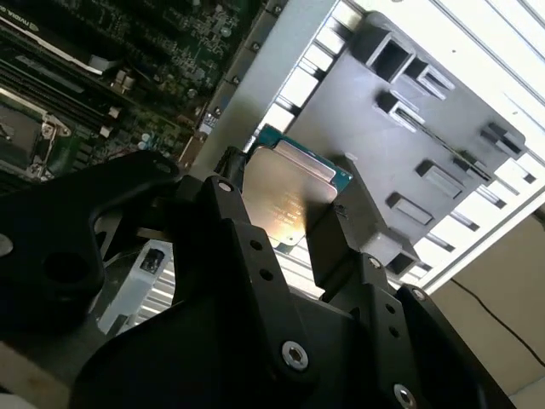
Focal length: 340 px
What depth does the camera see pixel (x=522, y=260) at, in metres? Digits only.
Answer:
1.558
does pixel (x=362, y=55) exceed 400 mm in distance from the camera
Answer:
no
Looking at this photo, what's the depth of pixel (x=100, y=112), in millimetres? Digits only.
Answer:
281
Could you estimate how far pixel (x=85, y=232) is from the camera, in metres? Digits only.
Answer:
0.070
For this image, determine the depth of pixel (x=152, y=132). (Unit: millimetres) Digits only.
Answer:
310
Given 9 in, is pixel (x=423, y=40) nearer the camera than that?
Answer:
no
